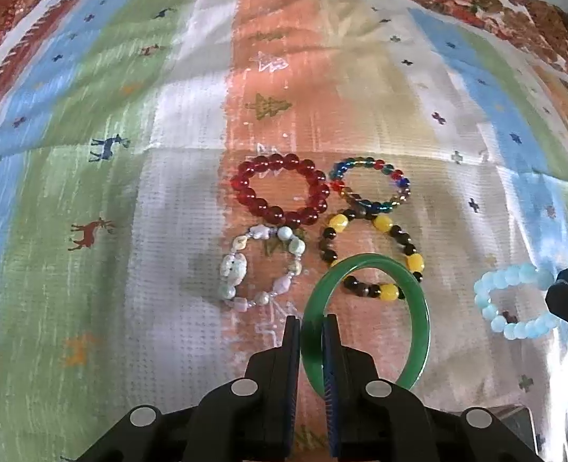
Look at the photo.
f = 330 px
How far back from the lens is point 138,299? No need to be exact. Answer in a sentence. I'd estimate 191 millimetres.
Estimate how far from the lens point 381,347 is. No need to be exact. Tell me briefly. Approximately 203 millimetres.
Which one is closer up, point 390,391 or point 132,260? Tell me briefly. Point 390,391, by the look of it.
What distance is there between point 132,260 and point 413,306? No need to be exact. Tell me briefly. About 175 millimetres, straight-line.
